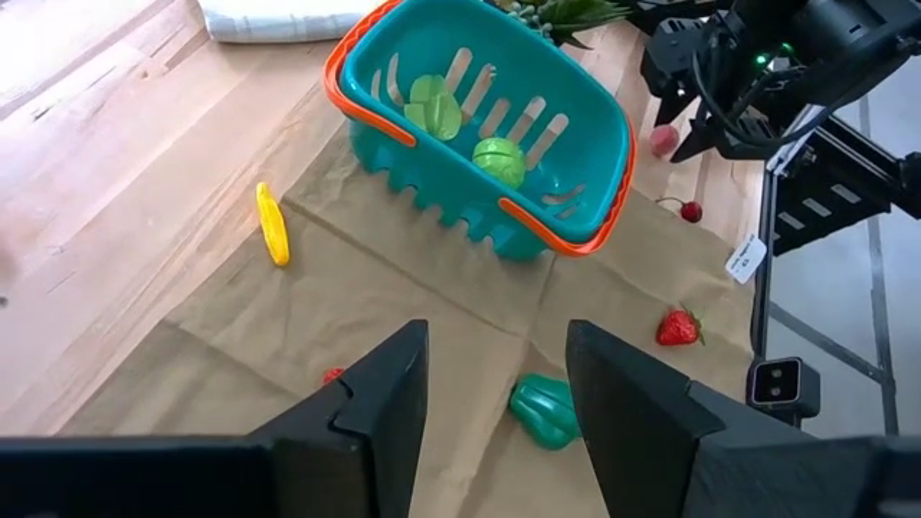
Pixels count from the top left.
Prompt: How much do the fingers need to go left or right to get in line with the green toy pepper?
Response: 45mm to the right

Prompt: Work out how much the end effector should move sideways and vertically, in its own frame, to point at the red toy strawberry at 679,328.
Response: 184mm to the right and 143mm down

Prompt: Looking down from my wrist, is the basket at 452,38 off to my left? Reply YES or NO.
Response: YES

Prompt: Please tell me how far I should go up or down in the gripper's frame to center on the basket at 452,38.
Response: 101mm up

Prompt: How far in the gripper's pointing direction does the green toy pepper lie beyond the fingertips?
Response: around 182mm

